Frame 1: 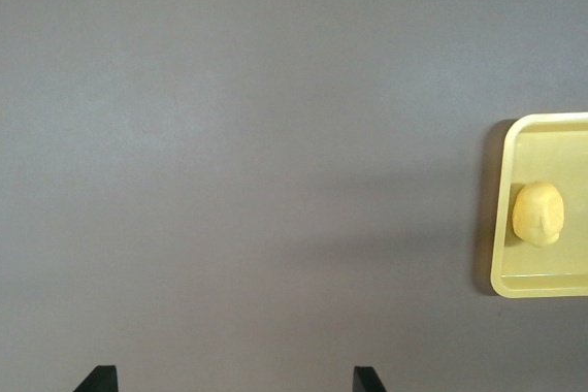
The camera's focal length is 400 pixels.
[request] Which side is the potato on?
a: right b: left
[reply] a
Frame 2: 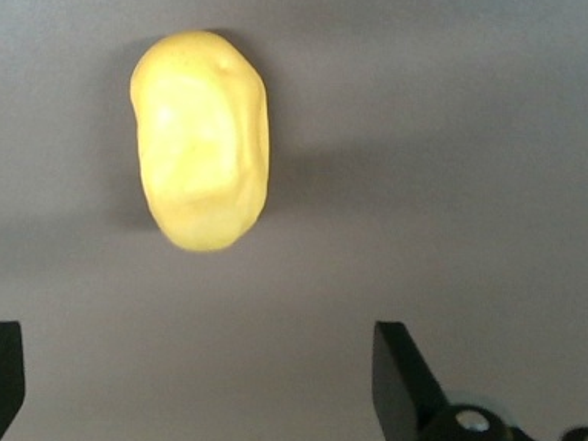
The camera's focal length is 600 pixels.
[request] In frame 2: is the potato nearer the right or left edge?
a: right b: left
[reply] b
